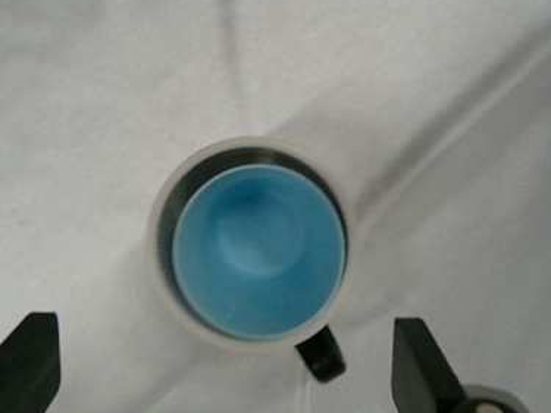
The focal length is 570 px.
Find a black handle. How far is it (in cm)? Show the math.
Pixel: (321, 359)
Endpoints: (308, 367), (338, 347)
Size in pixels = sqrt((338 - 308)^2 + (367 - 347)^2) = 36 px
True size: about 1.7 cm
Depth = focal length * true size / size in pixels = 570 * 1.7 / 36 = 26.9 cm
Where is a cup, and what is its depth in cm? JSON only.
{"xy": [259, 256], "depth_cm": 26.9}
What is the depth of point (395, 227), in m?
0.334
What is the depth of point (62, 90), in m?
0.347
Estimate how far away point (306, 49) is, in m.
0.345
